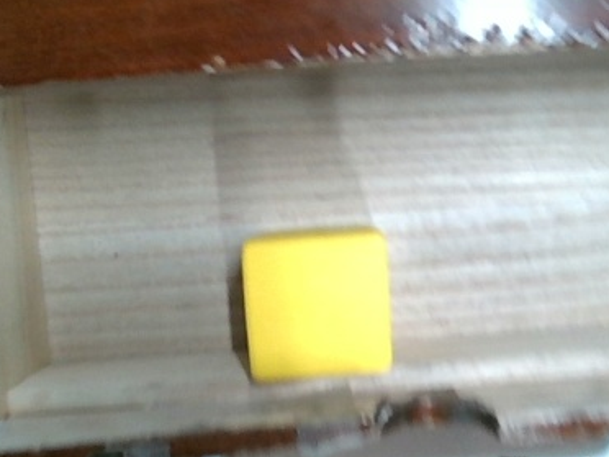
[INFO] sensor-to-spot at pixel (375, 236) distance: 216 mm
[INFO] more distant: the spot at pixel (61, 112) or the yellow block located at (315, 305): the spot at pixel (61, 112)
[INFO] the spot at pixel (508, 20) distance from viewpoint: 172 mm
